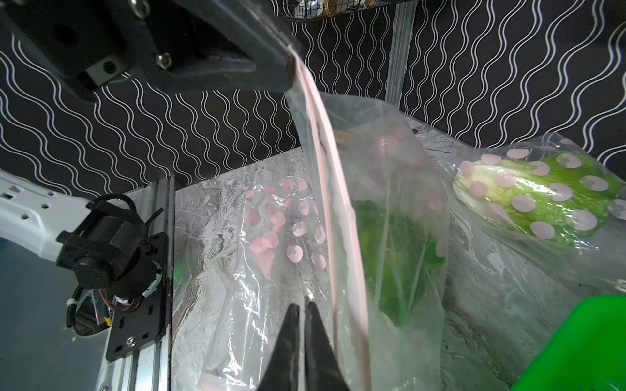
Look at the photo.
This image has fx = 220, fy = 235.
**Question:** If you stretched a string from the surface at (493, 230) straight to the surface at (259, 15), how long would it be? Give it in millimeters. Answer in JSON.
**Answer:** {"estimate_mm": 472}

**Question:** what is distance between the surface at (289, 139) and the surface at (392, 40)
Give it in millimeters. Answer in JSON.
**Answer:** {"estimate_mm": 411}

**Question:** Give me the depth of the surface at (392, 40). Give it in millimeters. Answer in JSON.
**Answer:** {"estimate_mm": 651}

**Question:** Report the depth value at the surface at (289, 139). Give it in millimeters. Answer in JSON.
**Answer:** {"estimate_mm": 692}

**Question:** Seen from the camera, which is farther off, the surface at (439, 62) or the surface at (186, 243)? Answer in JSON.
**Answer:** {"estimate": "surface at (439, 62)"}

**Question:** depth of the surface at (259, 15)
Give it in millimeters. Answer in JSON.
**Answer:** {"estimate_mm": 79}

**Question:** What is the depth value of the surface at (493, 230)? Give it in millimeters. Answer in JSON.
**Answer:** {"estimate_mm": 378}

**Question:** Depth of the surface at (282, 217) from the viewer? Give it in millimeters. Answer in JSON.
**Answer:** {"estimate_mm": 453}

